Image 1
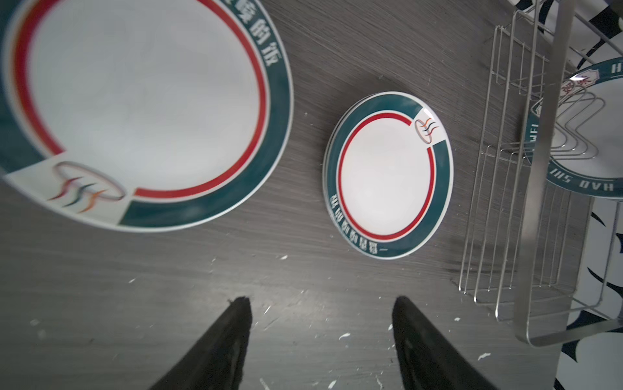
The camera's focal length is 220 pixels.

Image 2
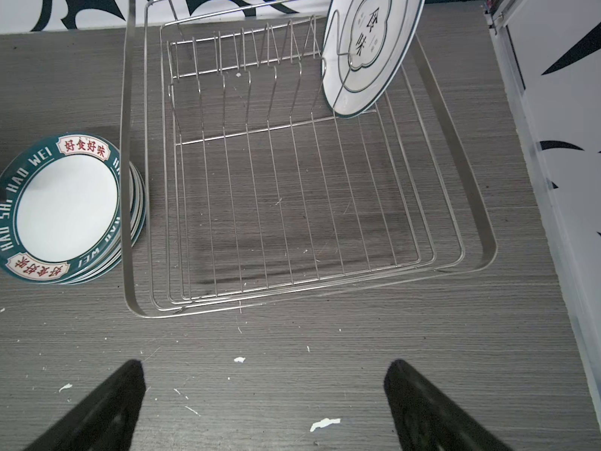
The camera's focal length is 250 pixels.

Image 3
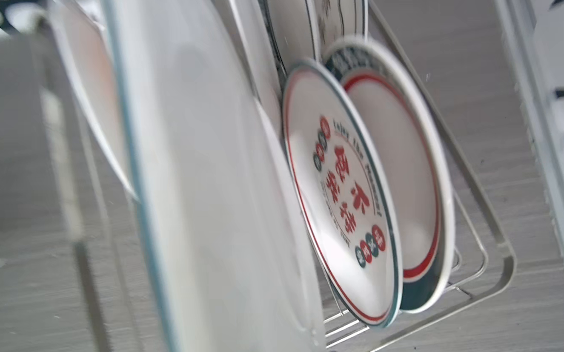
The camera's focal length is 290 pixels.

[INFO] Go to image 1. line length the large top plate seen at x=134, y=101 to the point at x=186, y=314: 18.7 centimeters
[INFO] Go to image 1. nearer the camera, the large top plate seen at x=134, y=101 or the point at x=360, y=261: the large top plate seen at x=134, y=101
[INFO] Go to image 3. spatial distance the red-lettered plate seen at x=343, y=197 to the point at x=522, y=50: 36.4 centimeters
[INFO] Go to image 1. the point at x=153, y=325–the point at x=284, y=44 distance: 29.2 centimeters
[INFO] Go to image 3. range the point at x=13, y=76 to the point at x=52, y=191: 19.8 centimeters
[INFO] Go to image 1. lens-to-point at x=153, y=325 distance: 20.8 centimeters
